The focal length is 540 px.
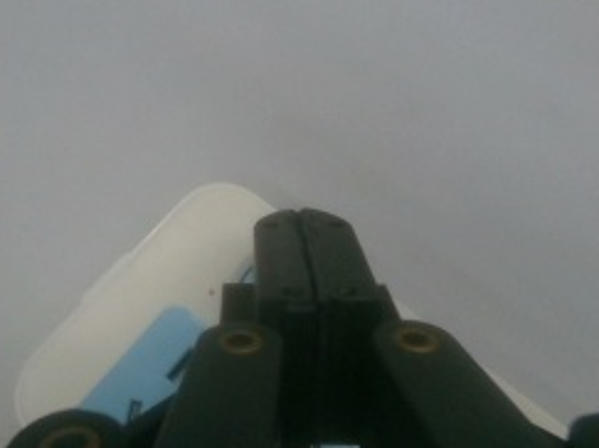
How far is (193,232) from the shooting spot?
124 mm

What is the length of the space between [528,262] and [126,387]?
0.397 feet

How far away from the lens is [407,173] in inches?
6.79

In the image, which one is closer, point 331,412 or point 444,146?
point 331,412

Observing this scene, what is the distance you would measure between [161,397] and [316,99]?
10.9cm

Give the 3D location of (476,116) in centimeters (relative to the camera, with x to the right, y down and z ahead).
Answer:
(5.9, -3.6, 18.4)

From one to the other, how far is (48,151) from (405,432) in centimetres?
13.8

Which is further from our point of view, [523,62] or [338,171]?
[523,62]

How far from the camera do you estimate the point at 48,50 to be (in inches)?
6.75

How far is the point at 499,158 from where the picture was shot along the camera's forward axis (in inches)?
7.05

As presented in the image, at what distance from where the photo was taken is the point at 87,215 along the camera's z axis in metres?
0.152

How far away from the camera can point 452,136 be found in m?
0.180

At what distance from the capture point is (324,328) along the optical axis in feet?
0.266

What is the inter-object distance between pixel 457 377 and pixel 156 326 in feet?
0.226

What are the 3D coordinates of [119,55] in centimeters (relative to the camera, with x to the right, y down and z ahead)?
(-6.1, -5.7, 17.4)

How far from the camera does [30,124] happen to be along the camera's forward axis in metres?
0.160

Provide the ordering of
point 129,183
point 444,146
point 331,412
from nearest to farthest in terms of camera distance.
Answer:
point 331,412, point 129,183, point 444,146

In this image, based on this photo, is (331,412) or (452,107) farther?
(452,107)

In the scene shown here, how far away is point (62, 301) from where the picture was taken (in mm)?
142

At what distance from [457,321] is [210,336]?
0.101 metres

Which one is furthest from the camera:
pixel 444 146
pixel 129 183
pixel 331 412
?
pixel 444 146

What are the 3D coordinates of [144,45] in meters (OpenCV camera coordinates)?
(-0.053, -0.061, 0.177)

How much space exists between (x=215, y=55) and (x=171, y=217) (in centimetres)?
7.9
